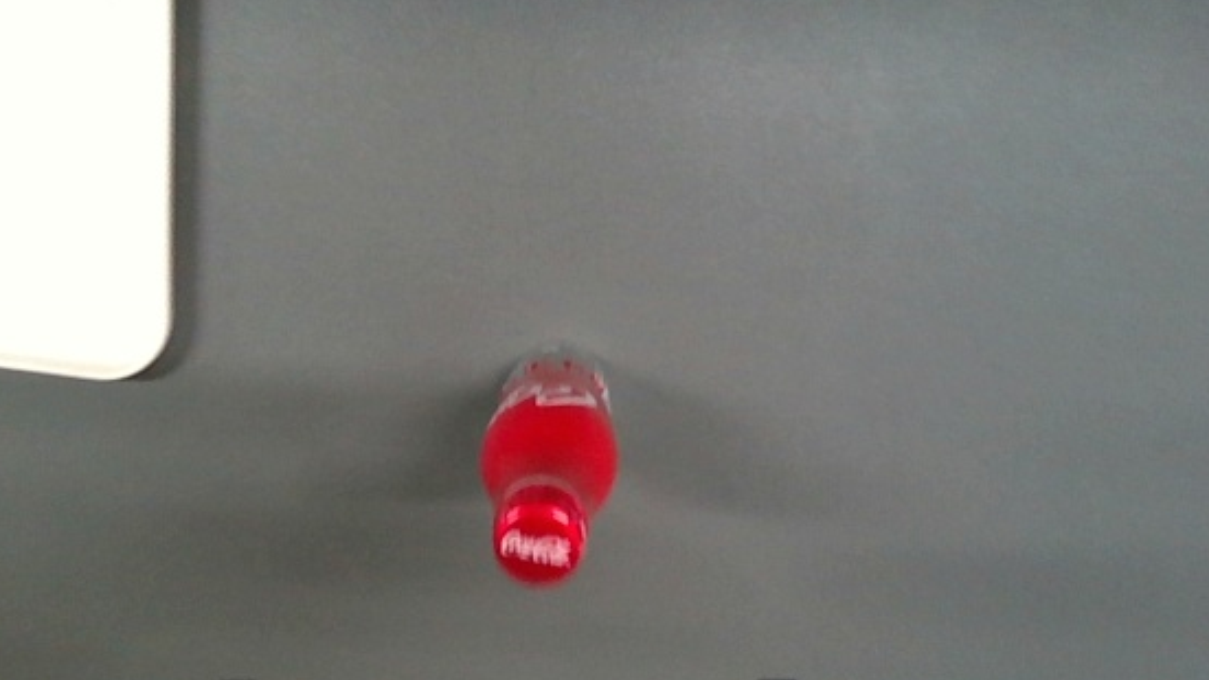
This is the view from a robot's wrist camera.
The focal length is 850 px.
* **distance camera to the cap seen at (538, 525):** 23.5 cm
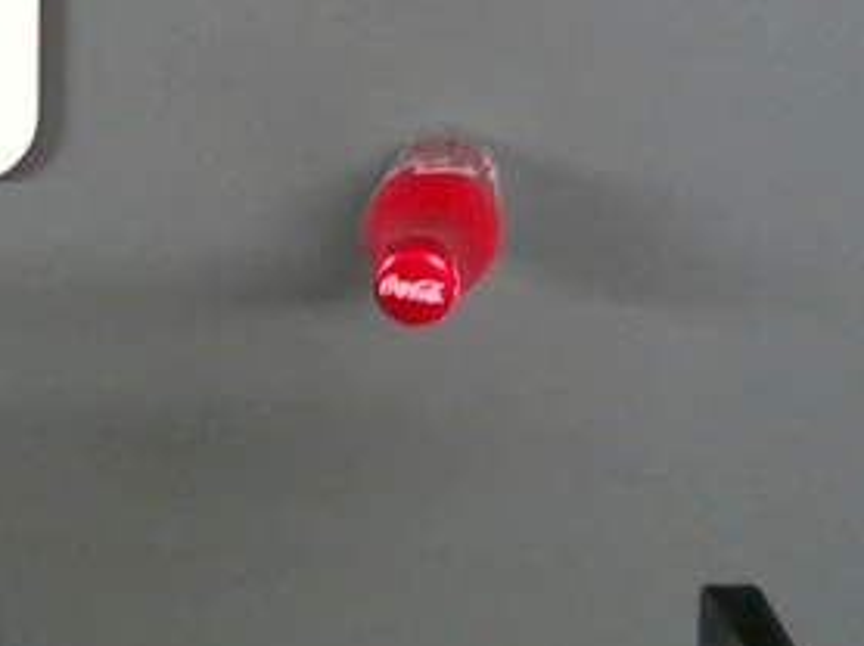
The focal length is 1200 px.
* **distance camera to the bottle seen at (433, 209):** 45.0 cm
